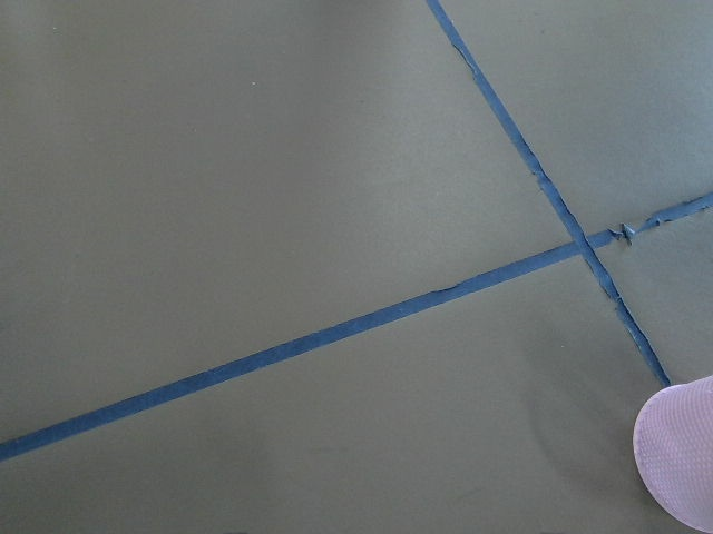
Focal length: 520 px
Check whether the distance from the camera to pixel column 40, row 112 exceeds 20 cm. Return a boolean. True
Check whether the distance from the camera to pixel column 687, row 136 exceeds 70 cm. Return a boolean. False
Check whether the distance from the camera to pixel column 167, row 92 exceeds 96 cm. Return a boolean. False
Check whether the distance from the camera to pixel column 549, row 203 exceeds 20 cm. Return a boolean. True
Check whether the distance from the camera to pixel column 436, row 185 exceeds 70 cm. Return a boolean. False
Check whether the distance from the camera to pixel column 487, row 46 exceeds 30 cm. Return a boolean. True
